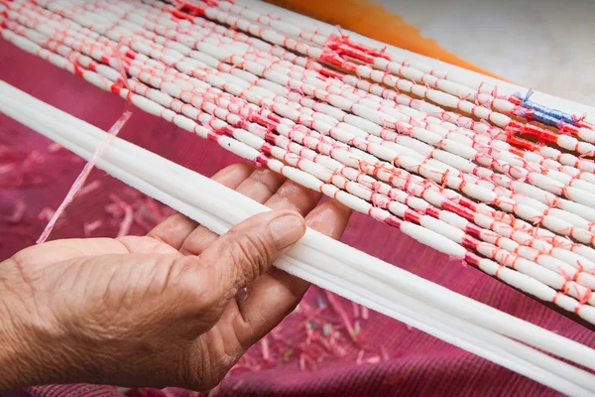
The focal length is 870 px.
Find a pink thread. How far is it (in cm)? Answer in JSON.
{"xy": [83, 176], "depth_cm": 40.1}
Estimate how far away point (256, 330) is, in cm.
38.0
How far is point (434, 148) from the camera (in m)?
0.361
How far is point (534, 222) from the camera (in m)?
0.331
